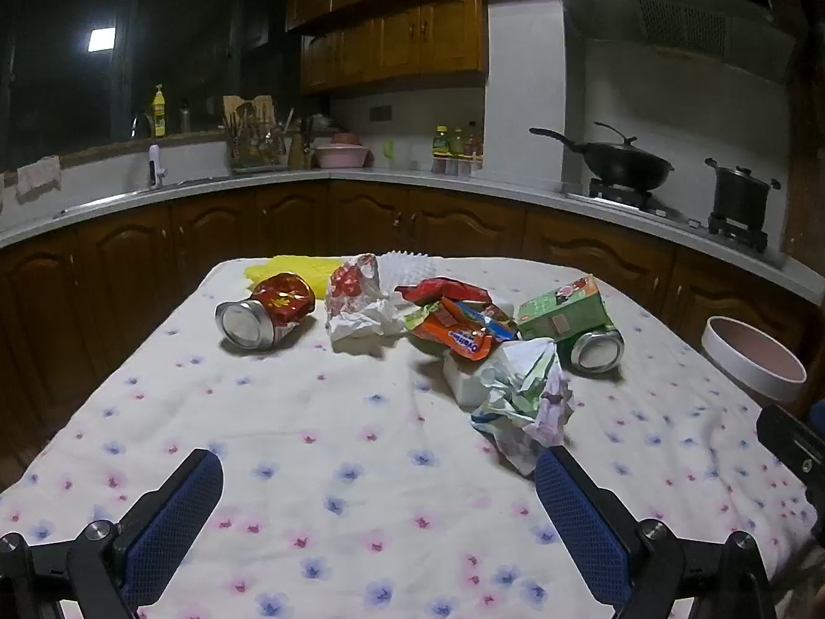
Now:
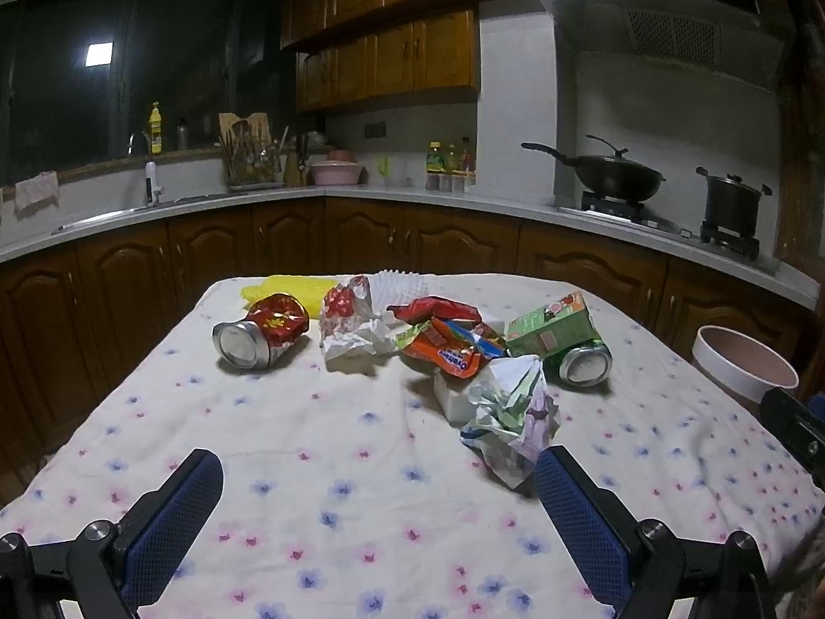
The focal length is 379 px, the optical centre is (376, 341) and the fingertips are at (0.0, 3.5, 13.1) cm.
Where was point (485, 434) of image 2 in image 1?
[498, 418]
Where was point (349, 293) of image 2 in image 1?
[356, 272]
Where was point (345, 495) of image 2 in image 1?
[352, 479]
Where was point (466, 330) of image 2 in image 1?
[476, 311]
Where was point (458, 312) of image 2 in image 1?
[468, 294]
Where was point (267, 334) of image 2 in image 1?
[271, 313]
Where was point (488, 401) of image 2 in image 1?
[501, 384]
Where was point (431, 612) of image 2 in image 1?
[441, 604]
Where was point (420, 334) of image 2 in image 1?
[430, 315]
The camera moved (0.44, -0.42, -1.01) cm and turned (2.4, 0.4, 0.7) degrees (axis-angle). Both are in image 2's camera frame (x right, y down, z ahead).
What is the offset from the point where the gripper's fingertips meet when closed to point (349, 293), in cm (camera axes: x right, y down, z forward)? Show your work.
Same point in image 1: (356, 272)
Lens distortion: small
With the camera's turn undone = (356, 272) rotated by (-2.4, -0.4, -0.7) degrees = (353, 289)
Disparity in x = 353 − 349 = 4 px, too small to triangulate
Estimated depth ≈ 36.6 cm
Right of the camera = (x − centre x) × depth / focal length = (349 − 376) × 36.6 / 379 = -2.6 cm
Down from the camera = (y − centre y) × depth / focal length = (293 − 341) × 36.6 / 379 = -4.6 cm
From the fingertips = (right, down, depth) − fingertips = (-2.6, -4.6, 36.6) − (0.0, 3.5, 13.1) = (-2.6, -8.1, 23.5) cm
If I closed now, would that point be between the fingertips? no
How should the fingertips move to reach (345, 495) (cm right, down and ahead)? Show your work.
Same point in image 1: (352, 479)
Lens distortion: small
With the camera's turn undone = (352, 479) rotated by (-2.4, -0.4, -0.7) degrees = (351, 498)
Disparity in x = 351 − 345 = 6 px, too small to triangulate
Estimated depth ≈ 22.1 cm
Right of the camera ≈ -1.9 cm
Down from the camera ≈ 9.5 cm
From the fingertips = (right, down, depth) − fingertips = (-1.9, 9.5, 22.1) − (0.0, 3.5, 13.1) = (-1.9, 6.0, 9.0) cm
If I closed now, would that point be between the fingertips? no
